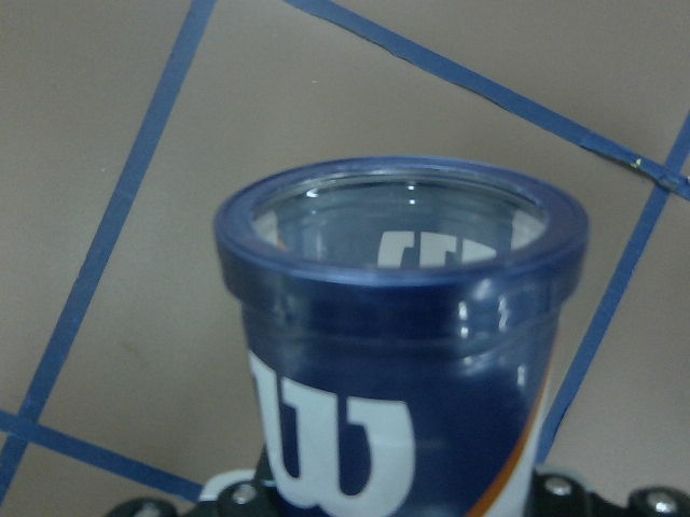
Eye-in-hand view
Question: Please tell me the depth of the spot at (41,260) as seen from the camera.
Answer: Around 230 millimetres.

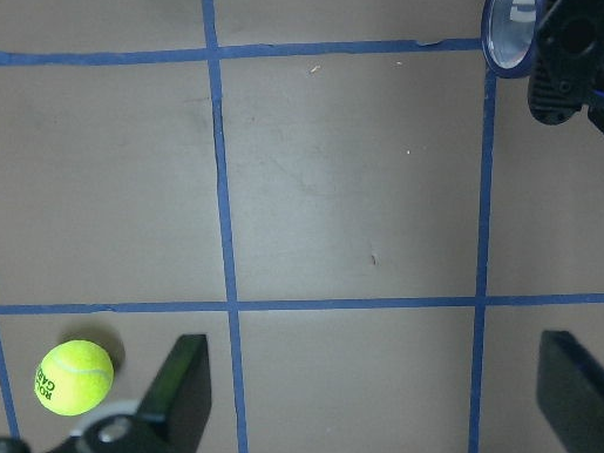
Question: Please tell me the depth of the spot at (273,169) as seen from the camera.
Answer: Around 499 millimetres.

